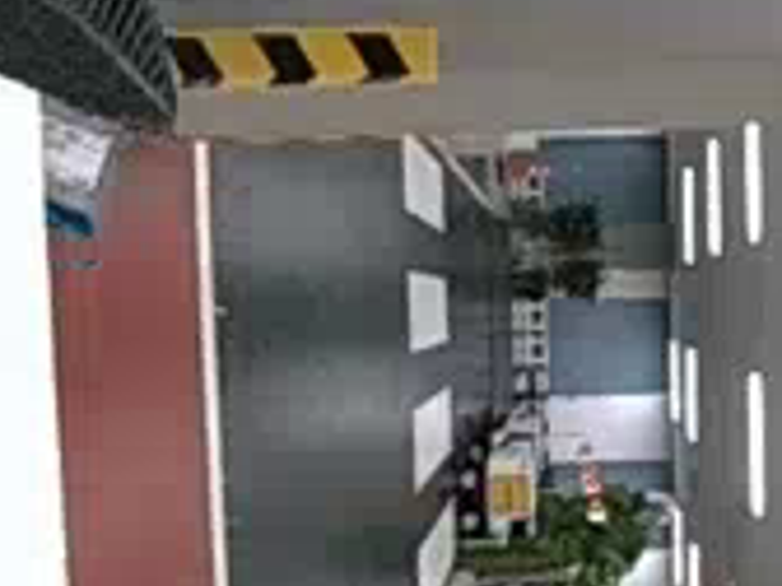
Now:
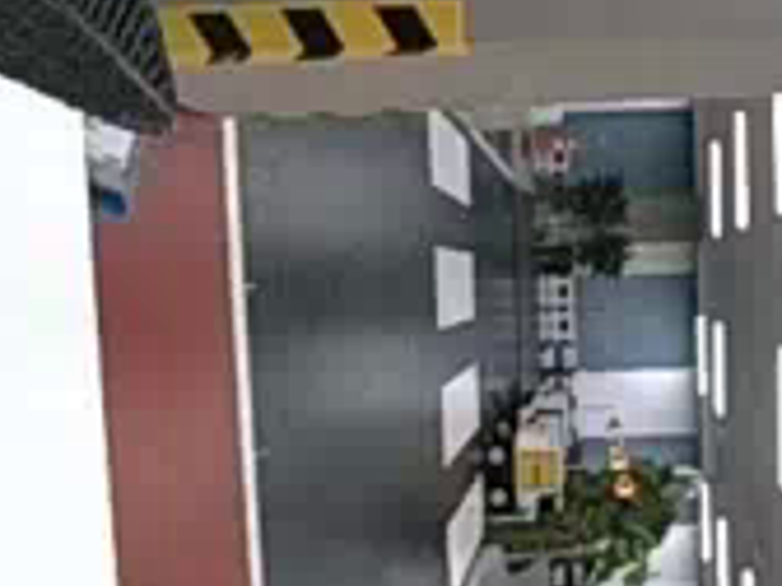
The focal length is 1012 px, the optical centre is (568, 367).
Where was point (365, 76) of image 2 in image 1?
[338, 102]
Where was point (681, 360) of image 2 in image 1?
[655, 385]
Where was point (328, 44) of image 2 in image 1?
[301, 70]
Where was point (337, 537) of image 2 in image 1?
[305, 562]
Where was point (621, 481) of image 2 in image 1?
[593, 506]
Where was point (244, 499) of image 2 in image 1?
[211, 524]
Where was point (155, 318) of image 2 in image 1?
[123, 341]
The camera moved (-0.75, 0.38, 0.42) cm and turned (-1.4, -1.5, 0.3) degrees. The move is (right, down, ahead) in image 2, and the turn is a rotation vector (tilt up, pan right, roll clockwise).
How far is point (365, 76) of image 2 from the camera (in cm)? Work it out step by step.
In image 1: (338, 102)
Lens distortion: small
Without the rotation = (338, 102) rotated by (1.4, 1.5, -0.3) degrees = (363, 78)
Shift in x = 363 − 365 = -2 px, too small to triangulate
Depth by eye ≈ 233.0 cm
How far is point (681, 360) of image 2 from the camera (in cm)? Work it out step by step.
In image 1: (655, 385)
Lens distortion: small
Without the rotation = (655, 385) rotated by (1.4, 1.5, -0.3) degrees = (682, 360)
Shift in x = 682 − 681 = 1 px, too small to triangulate
Depth by eye ≈ 1163.8 cm
